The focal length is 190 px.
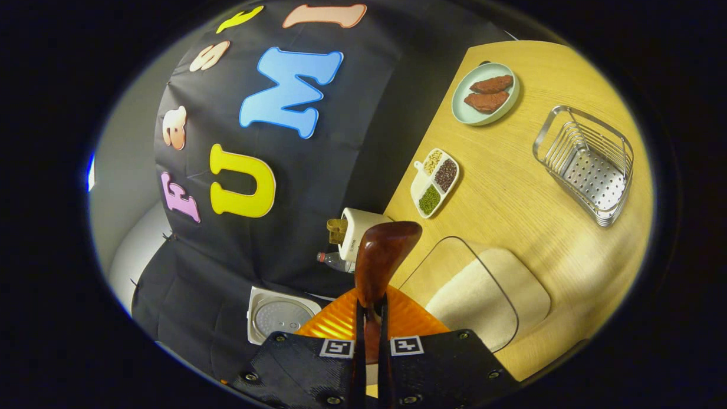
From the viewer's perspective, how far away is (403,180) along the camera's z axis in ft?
2.050

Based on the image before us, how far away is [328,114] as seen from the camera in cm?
50.1

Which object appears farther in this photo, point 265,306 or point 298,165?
point 298,165

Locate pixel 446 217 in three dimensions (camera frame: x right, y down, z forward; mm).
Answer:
(173, 30, 372)

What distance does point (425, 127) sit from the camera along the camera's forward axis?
0.518 m

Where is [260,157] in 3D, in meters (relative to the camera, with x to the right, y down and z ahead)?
(-0.361, -0.186, 0.579)

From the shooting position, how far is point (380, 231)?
85mm

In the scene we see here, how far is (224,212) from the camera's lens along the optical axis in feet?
2.253

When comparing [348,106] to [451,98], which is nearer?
[451,98]

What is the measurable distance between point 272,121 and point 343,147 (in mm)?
259

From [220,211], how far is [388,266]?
2.931ft

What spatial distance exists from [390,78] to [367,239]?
55.0 centimetres

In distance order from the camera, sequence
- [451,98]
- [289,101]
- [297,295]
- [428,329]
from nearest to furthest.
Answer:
1. [428,329]
2. [451,98]
3. [289,101]
4. [297,295]

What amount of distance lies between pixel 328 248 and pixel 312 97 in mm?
681

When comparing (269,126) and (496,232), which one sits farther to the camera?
(269,126)

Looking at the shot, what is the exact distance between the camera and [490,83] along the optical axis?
231 millimetres

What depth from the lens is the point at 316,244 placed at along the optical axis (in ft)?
2.623

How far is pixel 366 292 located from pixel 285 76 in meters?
0.641

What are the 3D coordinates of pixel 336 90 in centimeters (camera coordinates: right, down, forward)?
(-8.0, -37.5, 45.5)

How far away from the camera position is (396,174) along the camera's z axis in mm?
622

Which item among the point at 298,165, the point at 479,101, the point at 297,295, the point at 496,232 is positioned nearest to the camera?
the point at 496,232

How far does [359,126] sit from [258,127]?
1.117ft

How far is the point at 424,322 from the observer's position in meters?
0.081
